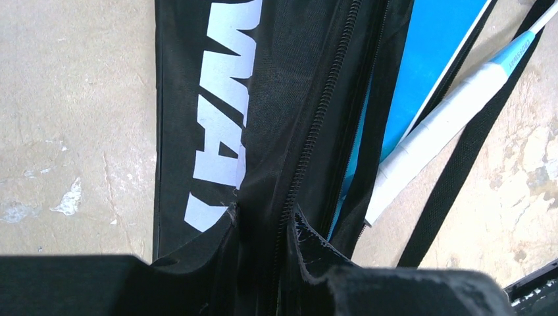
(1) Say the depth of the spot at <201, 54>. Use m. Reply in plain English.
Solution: The camera's distance to the spot at <201, 54> comes out to 0.199 m.
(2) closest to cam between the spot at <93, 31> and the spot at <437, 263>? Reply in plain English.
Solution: The nearer to the camera, of the spot at <93, 31> and the spot at <437, 263>, is the spot at <93, 31>.
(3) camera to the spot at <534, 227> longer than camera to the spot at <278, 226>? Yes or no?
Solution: Yes
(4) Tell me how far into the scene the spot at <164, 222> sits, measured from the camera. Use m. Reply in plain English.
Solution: From the viewpoint of this photo, the spot at <164, 222> is 0.212 m away.
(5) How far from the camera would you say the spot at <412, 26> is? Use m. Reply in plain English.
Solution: Relative to the camera, the spot at <412, 26> sits at a depth of 0.219 m.
